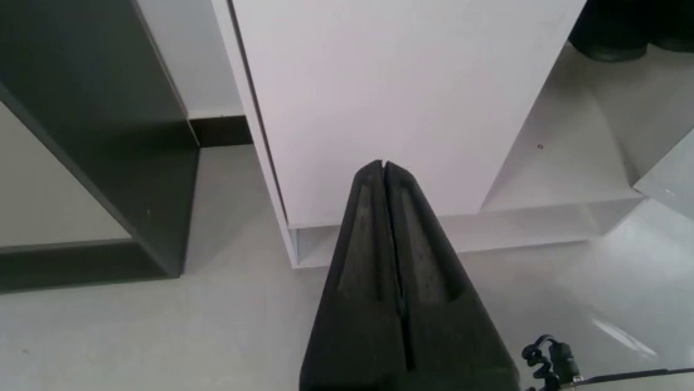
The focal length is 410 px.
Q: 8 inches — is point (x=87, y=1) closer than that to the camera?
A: No
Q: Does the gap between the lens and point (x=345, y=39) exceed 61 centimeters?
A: No
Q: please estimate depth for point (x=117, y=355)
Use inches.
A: 22.2 inches
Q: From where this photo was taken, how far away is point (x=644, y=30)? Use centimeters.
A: 38.3 centimeters
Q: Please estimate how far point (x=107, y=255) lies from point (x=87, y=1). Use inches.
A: 13.0 inches
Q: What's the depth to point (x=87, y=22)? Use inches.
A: 16.8 inches
